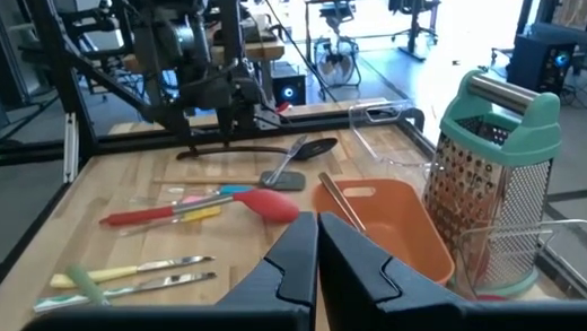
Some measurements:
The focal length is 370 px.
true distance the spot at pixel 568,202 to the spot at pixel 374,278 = 243.8 centimetres.
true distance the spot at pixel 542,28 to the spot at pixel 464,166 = 388.5 centimetres.
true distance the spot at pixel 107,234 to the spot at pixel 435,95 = 325.0 centimetres.
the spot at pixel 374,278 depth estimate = 6.8 centimetres.
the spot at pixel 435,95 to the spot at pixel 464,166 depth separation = 290.5 centimetres.
